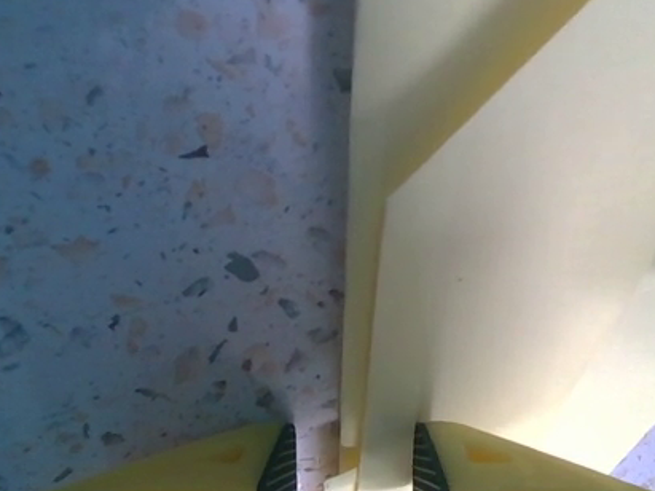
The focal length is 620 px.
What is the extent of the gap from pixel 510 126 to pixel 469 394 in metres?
0.046

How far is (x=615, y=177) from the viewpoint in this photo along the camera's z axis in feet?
0.322

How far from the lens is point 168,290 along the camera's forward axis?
0.248 ft

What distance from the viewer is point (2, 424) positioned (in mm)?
74

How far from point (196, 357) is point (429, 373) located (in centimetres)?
3.7

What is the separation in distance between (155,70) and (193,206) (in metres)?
0.016

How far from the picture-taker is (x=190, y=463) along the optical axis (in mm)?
76

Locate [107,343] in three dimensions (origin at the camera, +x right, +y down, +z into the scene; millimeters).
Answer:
(-26, 12, 75)

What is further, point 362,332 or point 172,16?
point 362,332

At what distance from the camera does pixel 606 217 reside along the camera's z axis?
10.1 centimetres

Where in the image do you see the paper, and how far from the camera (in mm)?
(553, 158), 91 mm

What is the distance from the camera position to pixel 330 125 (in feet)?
0.247

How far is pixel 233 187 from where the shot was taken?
0.073 meters

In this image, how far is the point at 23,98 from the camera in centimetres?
6.1

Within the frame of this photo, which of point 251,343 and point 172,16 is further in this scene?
point 251,343

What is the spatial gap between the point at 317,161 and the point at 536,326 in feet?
0.170

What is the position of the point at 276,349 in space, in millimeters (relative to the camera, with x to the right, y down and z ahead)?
(-7, 14, 86)
